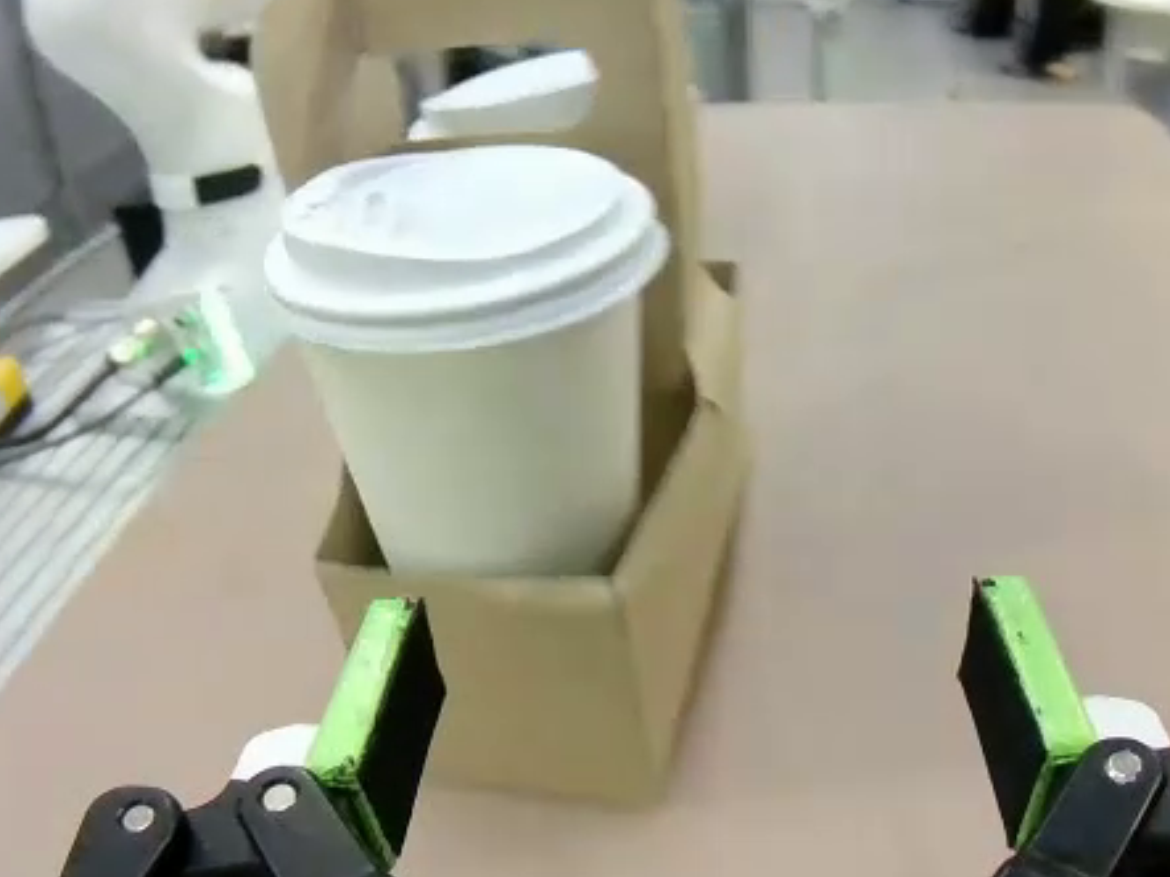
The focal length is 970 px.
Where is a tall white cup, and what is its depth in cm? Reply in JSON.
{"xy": [460, 289], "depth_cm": 17.7}
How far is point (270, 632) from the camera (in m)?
0.333
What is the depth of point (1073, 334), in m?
0.456
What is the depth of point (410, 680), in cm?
12.3
